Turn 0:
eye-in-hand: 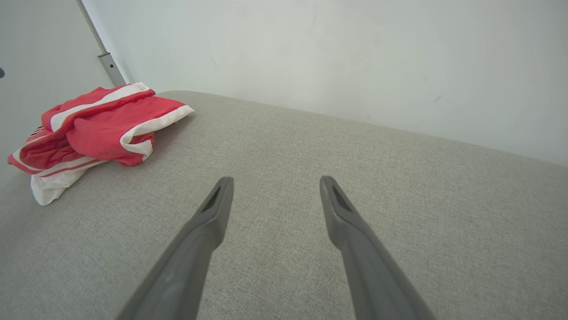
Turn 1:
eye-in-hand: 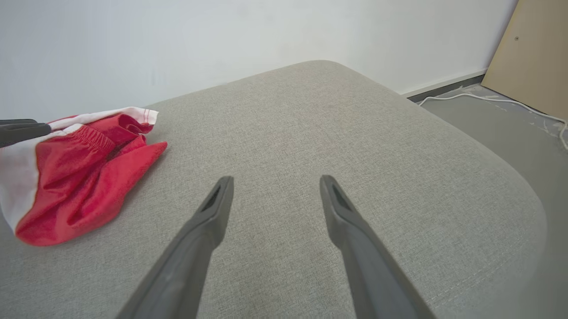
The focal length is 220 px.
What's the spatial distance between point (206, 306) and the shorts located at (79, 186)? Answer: 7.1 in
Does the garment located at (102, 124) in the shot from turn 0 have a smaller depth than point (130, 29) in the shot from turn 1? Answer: Yep
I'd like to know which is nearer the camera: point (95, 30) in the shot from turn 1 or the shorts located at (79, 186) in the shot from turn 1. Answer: The shorts located at (79, 186) in the shot from turn 1
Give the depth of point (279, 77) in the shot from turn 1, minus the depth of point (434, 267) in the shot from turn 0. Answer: 10.5 in
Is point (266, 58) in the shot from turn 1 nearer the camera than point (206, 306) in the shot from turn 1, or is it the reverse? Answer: Point (206, 306) in the shot from turn 1
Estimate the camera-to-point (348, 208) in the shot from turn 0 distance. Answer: 3.5 in
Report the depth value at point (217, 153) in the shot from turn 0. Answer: 11.8 in
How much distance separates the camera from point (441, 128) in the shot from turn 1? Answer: 11.0 in
